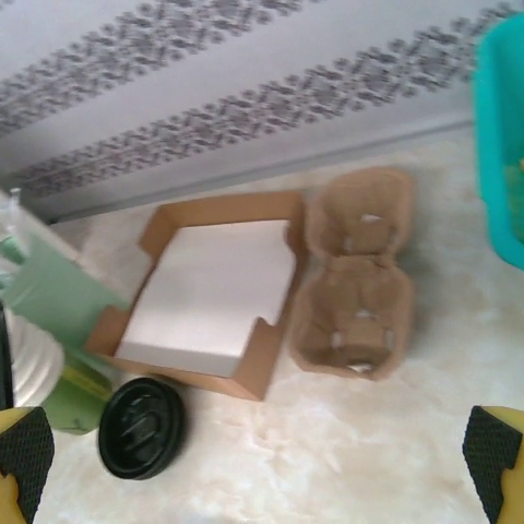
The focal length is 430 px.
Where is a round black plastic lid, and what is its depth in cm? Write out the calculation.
Position in the image: (143, 419)
Endpoints: (141, 378), (141, 479)
Span in pixels = 479 - 378 = 101 px
True span: about 9.0 cm
Distance = focal length * true span / span in pixels = 430 * 9.0 / 101 = 38.3 cm
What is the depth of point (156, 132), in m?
0.616
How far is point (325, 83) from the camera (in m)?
0.490
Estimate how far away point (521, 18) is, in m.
0.359
